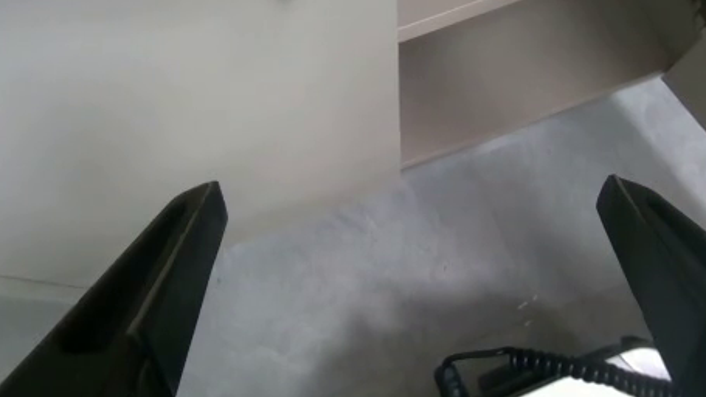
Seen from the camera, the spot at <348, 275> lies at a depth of 69 cm.
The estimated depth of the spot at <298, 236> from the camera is 71 cm.
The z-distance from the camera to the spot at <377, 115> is 41 cm.
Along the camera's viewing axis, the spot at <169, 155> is 34 cm out.
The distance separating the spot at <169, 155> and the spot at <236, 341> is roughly 40 cm.
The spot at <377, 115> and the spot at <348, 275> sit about 33 cm from each other.
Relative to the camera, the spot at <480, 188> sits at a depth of 71 cm.
